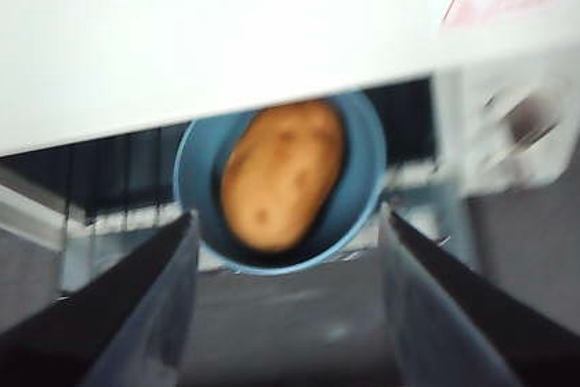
Relative to the end effector, the blue bowl at (361, 149) falls on the right.
The forward offset of the blue bowl at (361, 149) from the gripper's fingertips along the gripper's axis is 21.1 cm.
